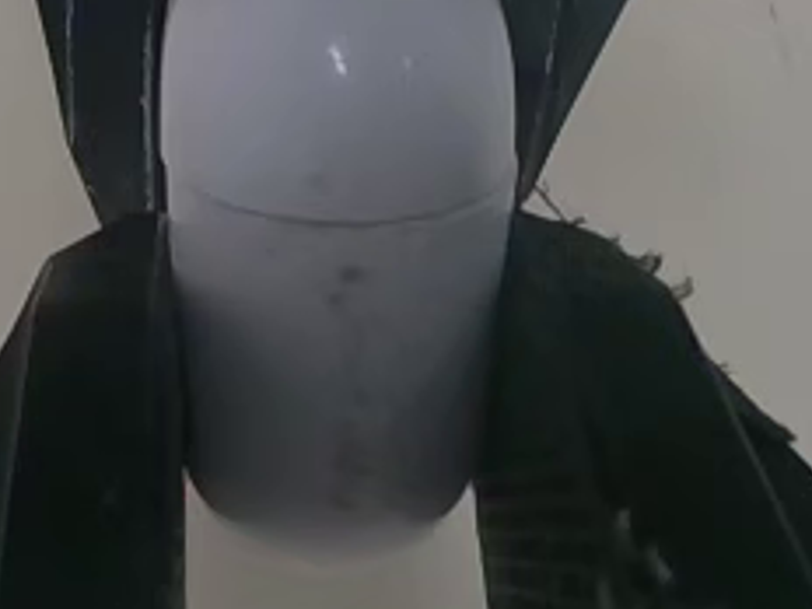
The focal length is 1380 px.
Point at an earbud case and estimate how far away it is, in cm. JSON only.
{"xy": [337, 47], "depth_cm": 7.6}
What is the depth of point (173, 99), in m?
0.082
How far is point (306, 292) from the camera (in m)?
0.078
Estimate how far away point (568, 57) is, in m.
0.105
